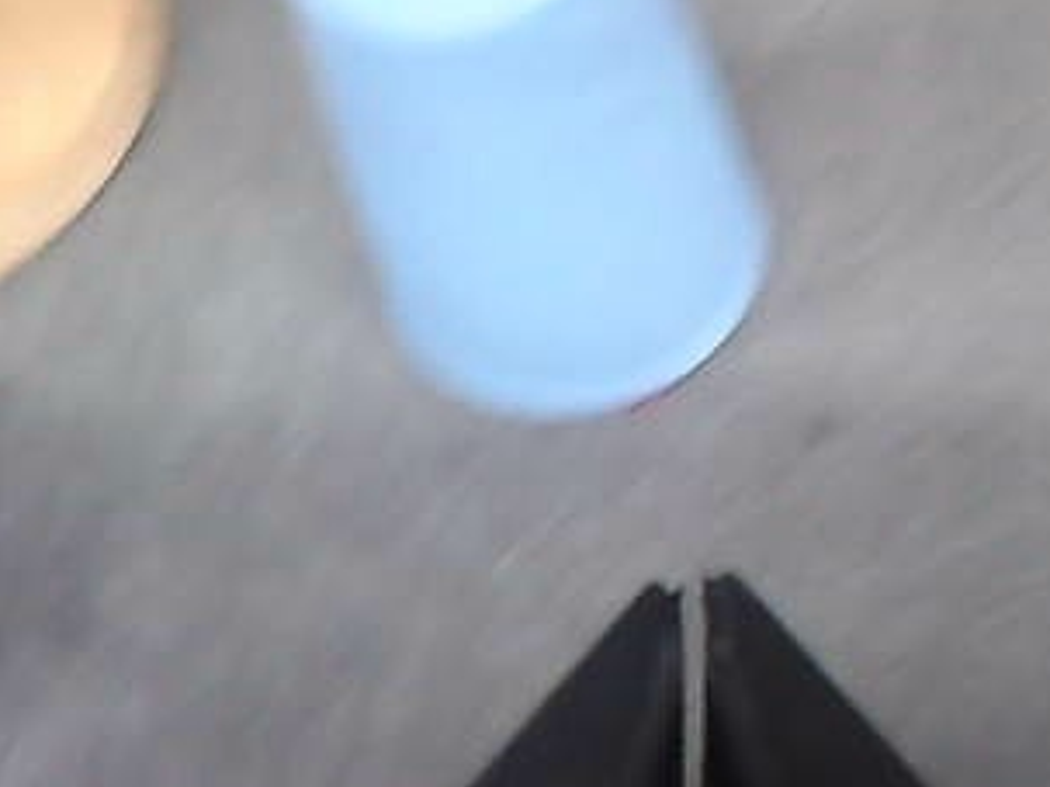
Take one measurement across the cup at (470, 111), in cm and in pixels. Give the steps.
Physical size: about 6.9 cm
Edge pixels: (338, 159), (696, 30)
Apparent size = sqrt((696 - 338)^2 + (159 - 30)^2) = 381 px
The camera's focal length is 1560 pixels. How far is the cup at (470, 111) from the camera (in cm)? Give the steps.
Distance = focal length * physical size / apparent size = 1560 * 6.9 / 381 = 28.3 cm
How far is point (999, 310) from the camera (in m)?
0.325
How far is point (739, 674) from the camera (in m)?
0.106
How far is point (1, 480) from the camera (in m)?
0.328
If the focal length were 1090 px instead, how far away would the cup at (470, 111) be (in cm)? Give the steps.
Distance = focal length * physical size / apparent size = 1090 * 6.9 / 381 = 19.7 cm
